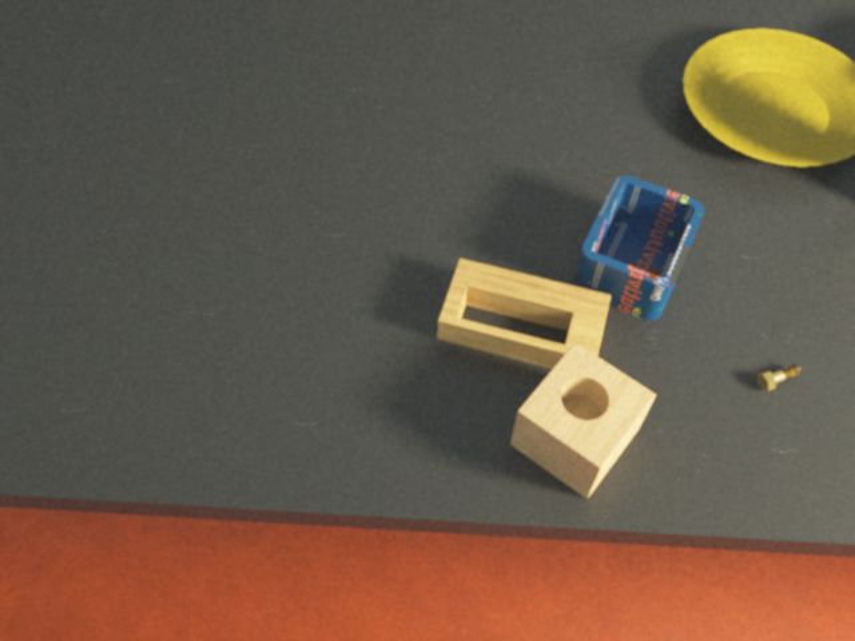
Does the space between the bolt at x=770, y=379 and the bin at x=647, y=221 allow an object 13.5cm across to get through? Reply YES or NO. NO
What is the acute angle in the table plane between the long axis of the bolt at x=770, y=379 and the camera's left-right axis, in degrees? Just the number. 22
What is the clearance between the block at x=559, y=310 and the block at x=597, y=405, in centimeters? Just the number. 0.5
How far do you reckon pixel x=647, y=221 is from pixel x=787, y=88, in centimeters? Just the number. 22.1
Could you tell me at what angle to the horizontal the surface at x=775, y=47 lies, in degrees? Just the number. 29
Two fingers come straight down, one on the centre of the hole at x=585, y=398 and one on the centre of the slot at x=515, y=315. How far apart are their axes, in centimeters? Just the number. 9.0
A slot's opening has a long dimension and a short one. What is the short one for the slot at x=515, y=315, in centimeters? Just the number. 2.9
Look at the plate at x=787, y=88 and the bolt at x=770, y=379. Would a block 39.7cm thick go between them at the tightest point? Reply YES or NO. NO
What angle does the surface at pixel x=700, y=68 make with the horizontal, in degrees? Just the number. 29
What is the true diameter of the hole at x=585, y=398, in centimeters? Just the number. 3.2
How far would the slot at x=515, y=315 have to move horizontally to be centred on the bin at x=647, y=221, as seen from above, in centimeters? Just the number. 11.7
